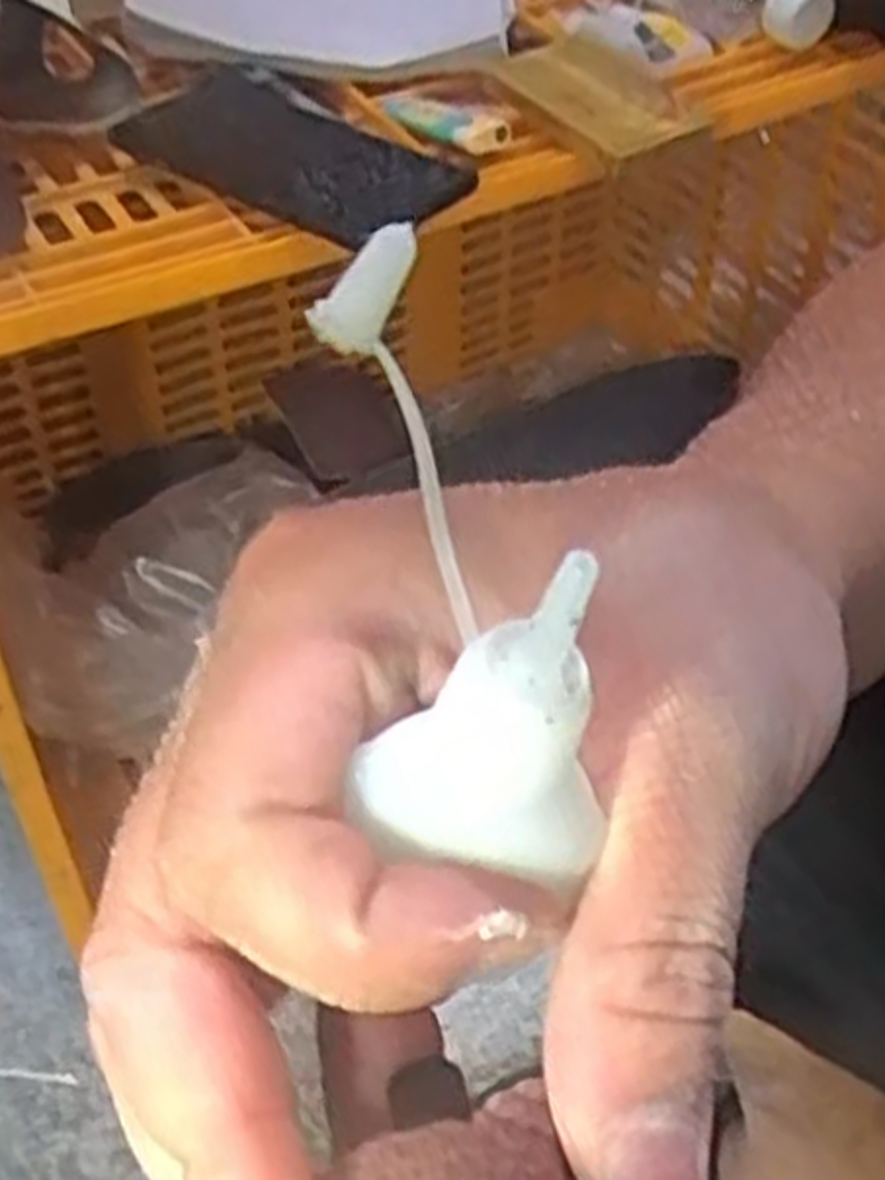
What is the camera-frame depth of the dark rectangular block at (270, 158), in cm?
63.1
